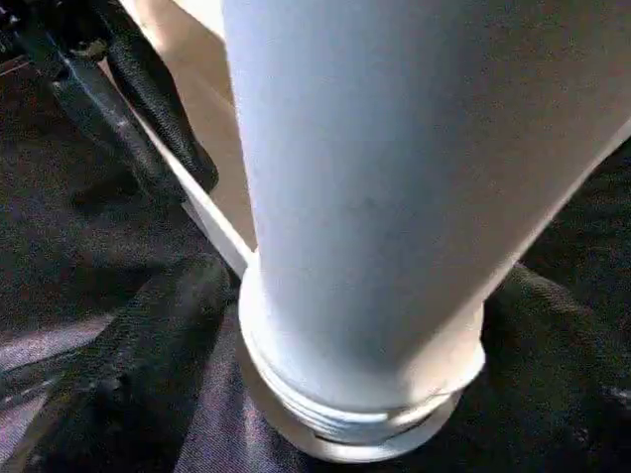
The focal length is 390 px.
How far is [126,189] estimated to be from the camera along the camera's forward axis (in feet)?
0.78

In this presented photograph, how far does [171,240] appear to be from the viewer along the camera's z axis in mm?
218

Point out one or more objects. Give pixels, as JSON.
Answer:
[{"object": "standing leg", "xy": [373, 196]}]

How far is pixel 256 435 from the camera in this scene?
0.16m

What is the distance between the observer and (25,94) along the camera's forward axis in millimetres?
281

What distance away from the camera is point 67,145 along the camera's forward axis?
25.6 centimetres

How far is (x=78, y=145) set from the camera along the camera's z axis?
0.26 meters

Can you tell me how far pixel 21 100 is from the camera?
0.28 meters
